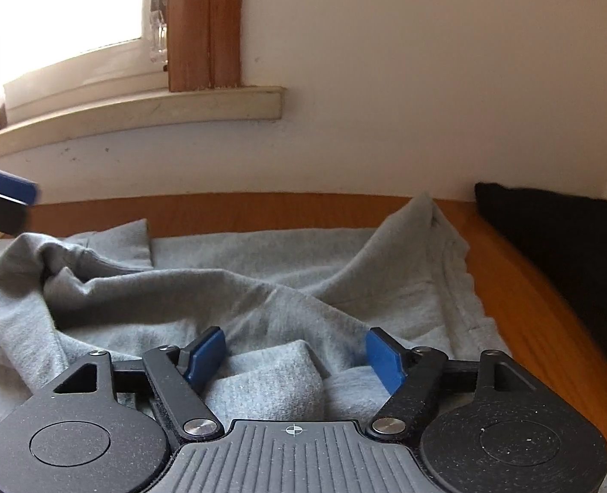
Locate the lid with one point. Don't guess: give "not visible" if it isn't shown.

not visible

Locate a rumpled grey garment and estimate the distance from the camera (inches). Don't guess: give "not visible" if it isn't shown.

246,297, 6.7 in

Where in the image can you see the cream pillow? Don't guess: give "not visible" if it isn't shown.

not visible

